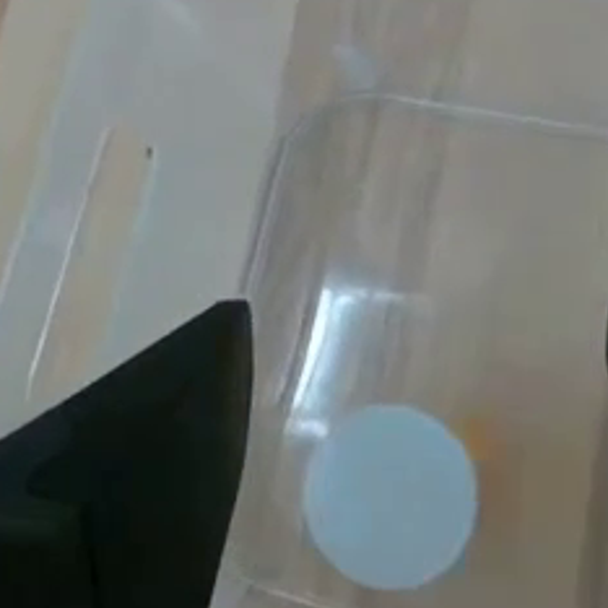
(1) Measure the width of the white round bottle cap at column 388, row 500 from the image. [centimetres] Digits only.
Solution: 2.6
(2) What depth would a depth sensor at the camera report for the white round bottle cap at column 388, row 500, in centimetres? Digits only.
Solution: 12.7
